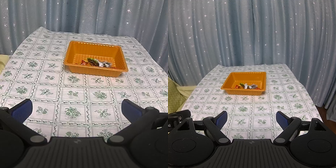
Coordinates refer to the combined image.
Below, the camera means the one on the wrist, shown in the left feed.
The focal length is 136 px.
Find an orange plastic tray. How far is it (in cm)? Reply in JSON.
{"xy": [73, 51], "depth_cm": 71.3}
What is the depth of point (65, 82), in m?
0.557
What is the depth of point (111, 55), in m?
0.718
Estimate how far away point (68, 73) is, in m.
0.601
